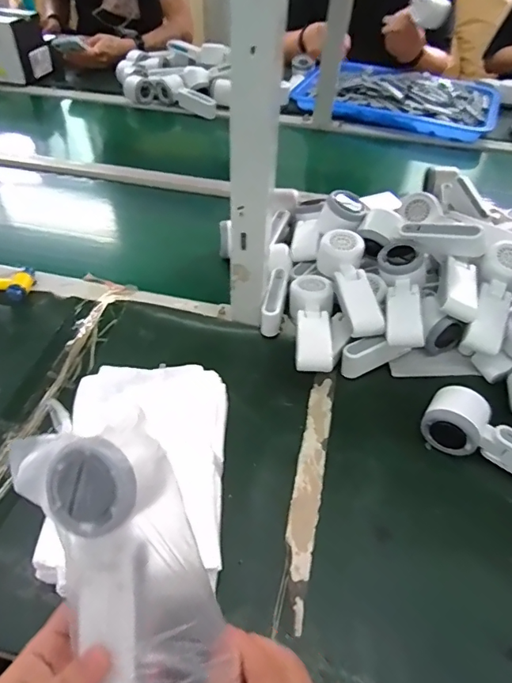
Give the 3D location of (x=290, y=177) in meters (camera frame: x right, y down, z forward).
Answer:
(0.090, -0.435, 1.238)

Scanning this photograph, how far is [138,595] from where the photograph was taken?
0.284m

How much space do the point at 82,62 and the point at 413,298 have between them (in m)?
1.171

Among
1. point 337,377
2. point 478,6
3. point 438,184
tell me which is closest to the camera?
point 337,377

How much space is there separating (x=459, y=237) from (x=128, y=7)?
1.398 meters

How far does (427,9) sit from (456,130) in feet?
0.960

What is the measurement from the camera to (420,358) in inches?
23.82

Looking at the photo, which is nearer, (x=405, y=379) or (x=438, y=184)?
(x=405, y=379)

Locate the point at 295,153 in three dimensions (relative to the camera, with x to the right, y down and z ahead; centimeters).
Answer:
(10.1, -48.0, 119.3)

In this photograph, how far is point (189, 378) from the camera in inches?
20.56

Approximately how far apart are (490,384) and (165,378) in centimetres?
39.1

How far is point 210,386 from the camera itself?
52.6 centimetres

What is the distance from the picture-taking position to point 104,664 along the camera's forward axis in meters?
0.277

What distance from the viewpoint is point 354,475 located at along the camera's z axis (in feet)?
1.632

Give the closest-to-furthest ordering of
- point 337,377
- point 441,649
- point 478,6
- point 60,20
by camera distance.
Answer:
point 441,649, point 337,377, point 60,20, point 478,6

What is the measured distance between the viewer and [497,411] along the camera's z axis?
0.572m

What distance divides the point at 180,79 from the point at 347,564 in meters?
1.119

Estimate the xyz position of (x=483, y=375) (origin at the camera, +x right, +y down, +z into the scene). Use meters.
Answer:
(0.279, 0.042, 0.582)

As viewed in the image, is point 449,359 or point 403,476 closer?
point 403,476

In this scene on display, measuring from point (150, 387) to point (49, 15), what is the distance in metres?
1.561

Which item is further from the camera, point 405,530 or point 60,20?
point 60,20

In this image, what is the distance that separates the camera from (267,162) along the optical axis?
0.470 meters

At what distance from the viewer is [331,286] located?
24.39 inches
